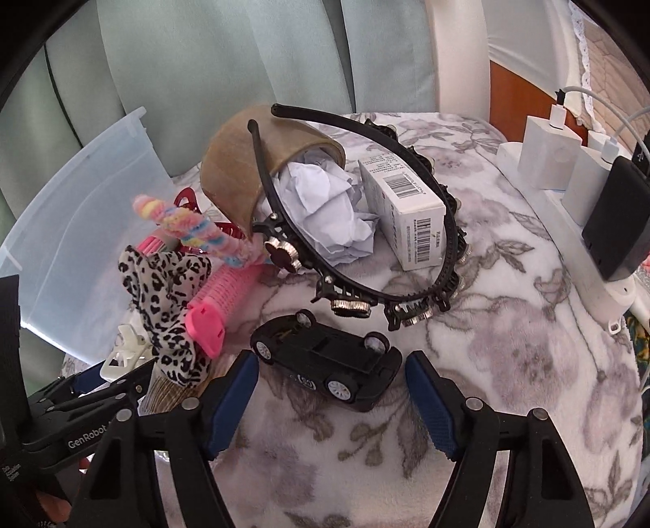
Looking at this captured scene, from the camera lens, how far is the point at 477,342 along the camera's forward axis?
11.0 cm

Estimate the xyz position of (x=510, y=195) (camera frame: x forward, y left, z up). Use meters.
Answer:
(0.162, -0.156, 0.078)

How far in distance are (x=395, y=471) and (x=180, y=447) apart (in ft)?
0.29

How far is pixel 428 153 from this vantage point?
0.22m

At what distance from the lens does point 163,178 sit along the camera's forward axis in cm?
26.0

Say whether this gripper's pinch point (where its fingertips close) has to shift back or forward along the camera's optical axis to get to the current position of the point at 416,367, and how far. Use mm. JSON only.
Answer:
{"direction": "back", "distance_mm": 34}

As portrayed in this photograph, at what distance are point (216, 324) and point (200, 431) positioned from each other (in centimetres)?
6.6

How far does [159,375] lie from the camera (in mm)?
118

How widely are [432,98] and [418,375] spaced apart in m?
0.39

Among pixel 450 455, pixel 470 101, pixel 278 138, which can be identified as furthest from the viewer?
pixel 470 101

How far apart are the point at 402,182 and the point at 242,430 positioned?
162mm

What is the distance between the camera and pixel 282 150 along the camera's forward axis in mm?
110

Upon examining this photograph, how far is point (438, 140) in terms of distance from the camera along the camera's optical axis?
23.7cm

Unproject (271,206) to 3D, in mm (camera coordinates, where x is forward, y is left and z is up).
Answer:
(100, 24, 34)

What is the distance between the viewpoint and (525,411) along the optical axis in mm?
81

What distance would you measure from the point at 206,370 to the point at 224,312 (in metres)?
0.03

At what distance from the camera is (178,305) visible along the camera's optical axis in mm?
112

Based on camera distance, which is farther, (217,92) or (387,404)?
(217,92)

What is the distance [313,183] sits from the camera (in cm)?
10.8

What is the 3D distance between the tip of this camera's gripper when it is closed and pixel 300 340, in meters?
0.02

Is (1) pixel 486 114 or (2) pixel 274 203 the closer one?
(2) pixel 274 203

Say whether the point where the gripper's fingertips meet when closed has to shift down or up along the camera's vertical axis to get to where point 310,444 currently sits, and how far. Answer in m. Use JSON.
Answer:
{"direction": "down", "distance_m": 0.040}

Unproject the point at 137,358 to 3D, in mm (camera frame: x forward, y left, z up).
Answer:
(141, 144, -55)

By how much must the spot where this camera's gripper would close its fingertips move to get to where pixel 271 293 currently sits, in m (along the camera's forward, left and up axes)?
(0.035, 0.040, 0.032)

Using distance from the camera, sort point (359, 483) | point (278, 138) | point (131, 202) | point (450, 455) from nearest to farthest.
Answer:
point (450, 455)
point (359, 483)
point (278, 138)
point (131, 202)

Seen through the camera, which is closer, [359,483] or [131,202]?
[359,483]

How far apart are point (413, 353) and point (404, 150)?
5.02 inches
